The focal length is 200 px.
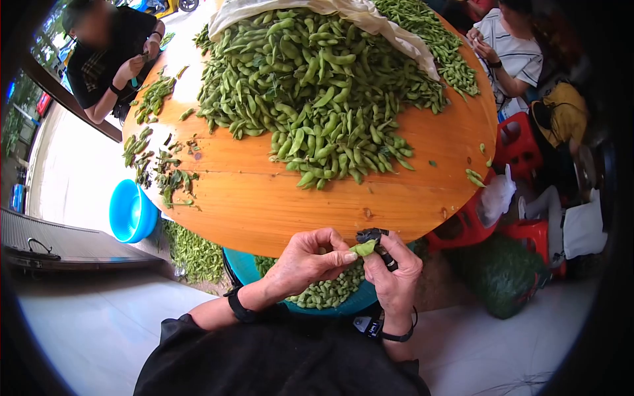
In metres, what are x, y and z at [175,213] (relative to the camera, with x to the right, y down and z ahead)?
(-0.250, 0.050, 0.326)

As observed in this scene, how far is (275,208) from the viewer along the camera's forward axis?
326mm

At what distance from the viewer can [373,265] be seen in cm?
22.8

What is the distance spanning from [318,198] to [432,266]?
112.8 cm

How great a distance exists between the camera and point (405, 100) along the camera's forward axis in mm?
361

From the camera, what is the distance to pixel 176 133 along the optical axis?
0.367 meters

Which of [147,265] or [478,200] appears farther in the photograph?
[147,265]

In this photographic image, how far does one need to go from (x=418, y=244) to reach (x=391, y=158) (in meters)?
0.942

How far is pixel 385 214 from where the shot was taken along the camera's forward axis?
32.1 cm

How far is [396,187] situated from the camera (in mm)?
331

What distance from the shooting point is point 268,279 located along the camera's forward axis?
0.789 feet

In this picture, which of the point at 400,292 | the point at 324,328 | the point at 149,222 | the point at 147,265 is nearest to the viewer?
the point at 400,292

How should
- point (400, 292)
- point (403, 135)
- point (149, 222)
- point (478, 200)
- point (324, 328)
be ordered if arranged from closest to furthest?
point (400, 292) < point (324, 328) < point (403, 135) < point (478, 200) < point (149, 222)

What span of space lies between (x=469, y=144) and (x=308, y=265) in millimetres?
441

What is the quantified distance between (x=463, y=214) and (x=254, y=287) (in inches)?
32.66

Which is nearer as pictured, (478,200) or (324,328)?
(324,328)

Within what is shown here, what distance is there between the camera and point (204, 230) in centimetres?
31.7

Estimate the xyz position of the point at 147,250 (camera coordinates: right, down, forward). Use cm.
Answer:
(-106.8, 42.6, 99.8)

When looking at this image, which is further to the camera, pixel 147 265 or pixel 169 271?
pixel 169 271

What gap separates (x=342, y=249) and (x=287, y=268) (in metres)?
0.077

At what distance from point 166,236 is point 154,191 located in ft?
3.051

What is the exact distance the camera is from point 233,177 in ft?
1.116

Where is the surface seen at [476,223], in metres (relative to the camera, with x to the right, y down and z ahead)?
(0.700, 0.151, 0.602)
